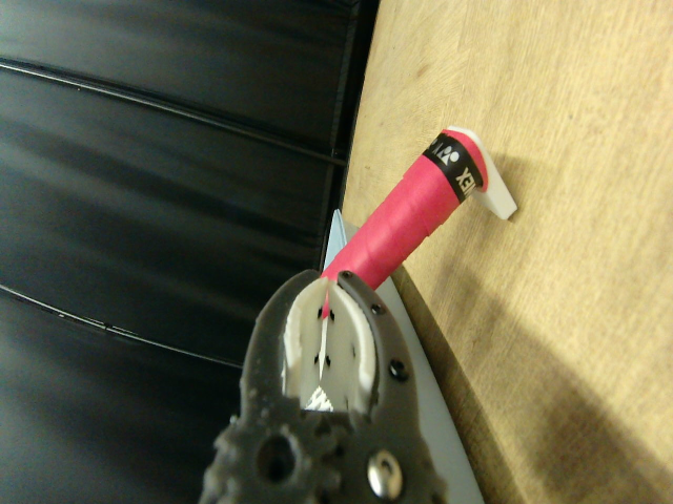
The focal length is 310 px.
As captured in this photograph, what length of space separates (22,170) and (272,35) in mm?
686

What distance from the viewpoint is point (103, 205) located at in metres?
0.76

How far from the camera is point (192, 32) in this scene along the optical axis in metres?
0.69

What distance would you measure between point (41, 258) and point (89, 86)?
445mm

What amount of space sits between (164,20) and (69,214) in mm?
512

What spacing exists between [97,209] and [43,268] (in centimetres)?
21.5

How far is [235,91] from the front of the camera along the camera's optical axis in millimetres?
715

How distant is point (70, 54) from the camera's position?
2.278 feet

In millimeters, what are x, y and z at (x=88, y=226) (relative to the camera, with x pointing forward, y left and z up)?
(766, 568, -1)

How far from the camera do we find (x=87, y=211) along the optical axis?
0.76 meters

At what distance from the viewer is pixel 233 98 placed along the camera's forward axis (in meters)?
0.72

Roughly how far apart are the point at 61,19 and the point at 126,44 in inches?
6.43

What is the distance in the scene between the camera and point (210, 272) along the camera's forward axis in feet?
2.63

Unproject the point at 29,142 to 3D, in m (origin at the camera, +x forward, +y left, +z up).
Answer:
(0.733, 0.692, 0.201)

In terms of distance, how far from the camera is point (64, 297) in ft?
2.59

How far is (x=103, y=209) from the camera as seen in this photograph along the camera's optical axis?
759mm

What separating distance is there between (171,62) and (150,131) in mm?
163

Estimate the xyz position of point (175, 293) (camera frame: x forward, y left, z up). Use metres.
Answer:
(0.799, 0.369, -0.174)
